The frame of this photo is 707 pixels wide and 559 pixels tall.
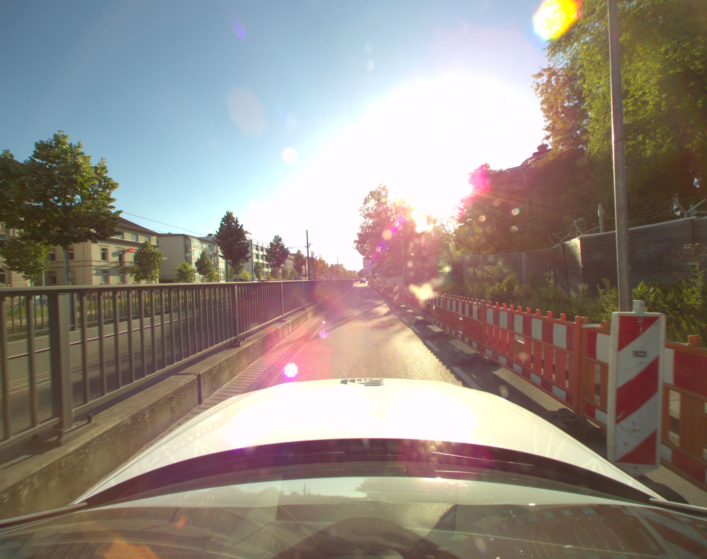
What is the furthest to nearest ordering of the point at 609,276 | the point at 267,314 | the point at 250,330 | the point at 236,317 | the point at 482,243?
the point at 482,243 → the point at 609,276 → the point at 267,314 → the point at 250,330 → the point at 236,317

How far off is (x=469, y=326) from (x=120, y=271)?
2333 inches

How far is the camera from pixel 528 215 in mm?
47876

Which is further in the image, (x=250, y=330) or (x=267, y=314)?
(x=267, y=314)

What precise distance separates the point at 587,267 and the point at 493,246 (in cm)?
3535

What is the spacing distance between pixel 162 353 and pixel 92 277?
54592 mm

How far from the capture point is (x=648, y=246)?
5.88 meters

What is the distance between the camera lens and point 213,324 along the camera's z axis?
3666 millimetres

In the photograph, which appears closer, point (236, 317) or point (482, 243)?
point (236, 317)

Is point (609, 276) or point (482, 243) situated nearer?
point (609, 276)

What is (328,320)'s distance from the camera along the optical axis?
33.2ft

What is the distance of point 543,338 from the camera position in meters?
3.11

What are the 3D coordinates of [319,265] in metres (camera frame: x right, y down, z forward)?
(-7.15, -2.14, 48.11)

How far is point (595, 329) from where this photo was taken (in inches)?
219

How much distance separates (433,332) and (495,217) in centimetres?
3332

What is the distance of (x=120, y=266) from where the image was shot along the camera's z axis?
46053mm

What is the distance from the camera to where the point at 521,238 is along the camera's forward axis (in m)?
48.7

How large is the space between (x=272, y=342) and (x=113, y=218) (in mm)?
7510

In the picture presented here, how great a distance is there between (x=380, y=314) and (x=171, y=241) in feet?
222

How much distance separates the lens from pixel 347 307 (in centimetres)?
1504

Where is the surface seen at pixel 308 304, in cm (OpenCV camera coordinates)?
(-189, 98, 1006)

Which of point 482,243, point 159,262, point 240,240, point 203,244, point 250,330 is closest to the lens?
point 250,330

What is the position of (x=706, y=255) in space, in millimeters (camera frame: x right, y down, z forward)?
(6466, -405, 4909)
